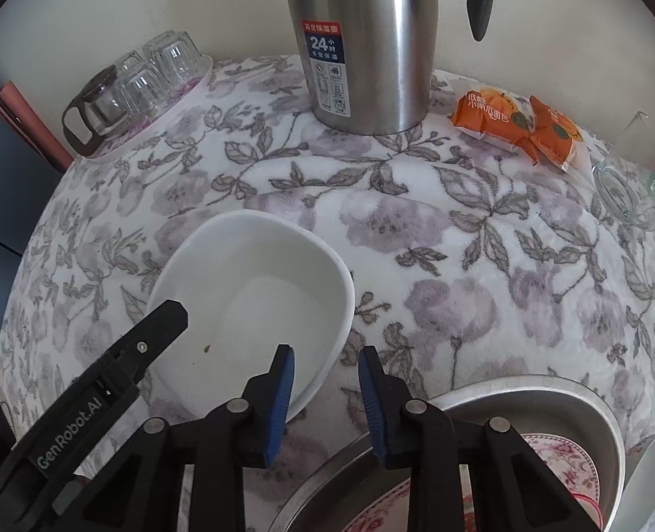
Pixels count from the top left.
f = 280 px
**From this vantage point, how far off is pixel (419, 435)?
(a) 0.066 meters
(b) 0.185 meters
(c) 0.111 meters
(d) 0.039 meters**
(a) 0.066 meters

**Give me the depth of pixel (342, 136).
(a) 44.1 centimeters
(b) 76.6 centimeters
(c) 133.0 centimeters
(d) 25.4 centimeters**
(d) 25.4 centimeters

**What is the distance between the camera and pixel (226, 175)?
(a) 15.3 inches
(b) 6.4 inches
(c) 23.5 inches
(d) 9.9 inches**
(d) 9.9 inches

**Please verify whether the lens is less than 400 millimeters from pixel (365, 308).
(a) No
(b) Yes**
(b) Yes

